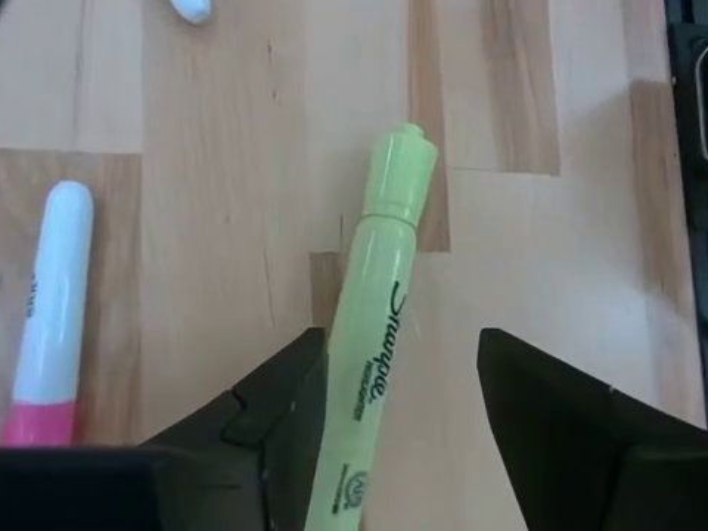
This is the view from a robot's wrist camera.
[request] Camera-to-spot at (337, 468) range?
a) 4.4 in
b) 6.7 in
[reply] a) 4.4 in
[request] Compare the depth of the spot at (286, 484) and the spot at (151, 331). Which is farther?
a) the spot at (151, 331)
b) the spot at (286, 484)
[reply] a) the spot at (151, 331)
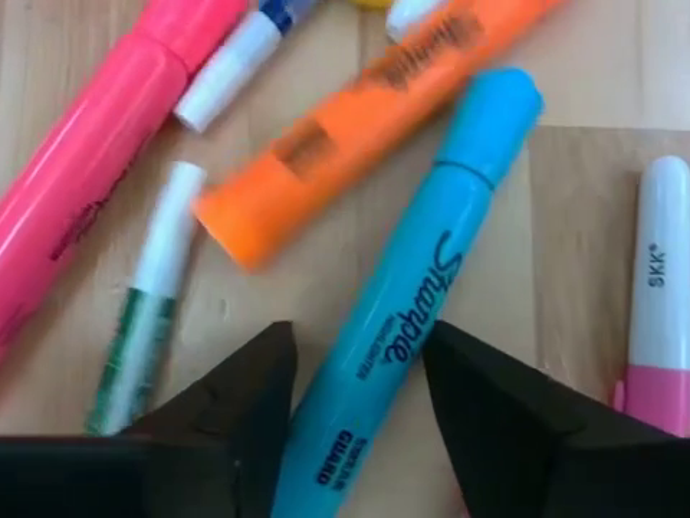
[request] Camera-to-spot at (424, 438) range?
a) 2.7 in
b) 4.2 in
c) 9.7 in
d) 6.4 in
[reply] b) 4.2 in
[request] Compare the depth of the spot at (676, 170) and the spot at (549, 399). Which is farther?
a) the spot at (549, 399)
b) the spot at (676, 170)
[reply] b) the spot at (676, 170)
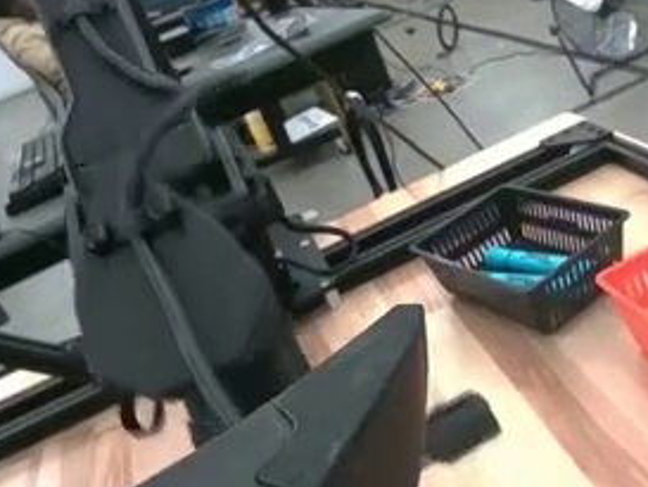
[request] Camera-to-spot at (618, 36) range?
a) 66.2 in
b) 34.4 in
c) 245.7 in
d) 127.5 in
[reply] d) 127.5 in
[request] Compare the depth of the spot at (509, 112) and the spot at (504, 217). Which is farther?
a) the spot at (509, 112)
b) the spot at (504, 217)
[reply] a) the spot at (509, 112)
